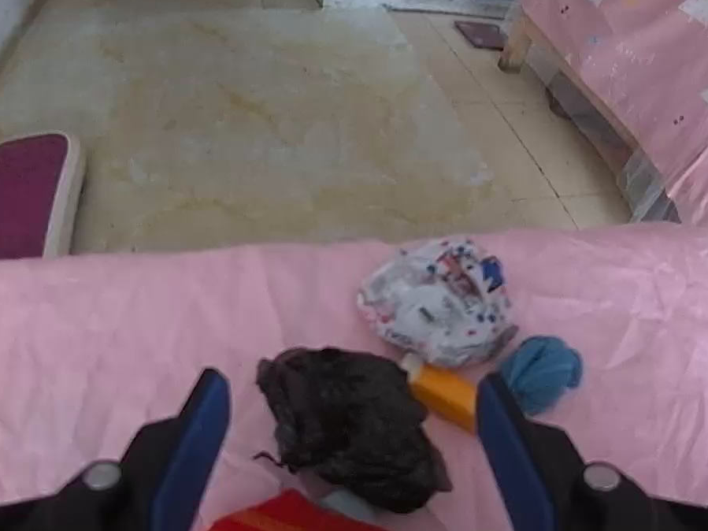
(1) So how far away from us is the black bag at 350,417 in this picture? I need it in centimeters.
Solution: approximately 14.7 centimeters
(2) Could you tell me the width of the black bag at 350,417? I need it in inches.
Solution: approximately 2.0 inches
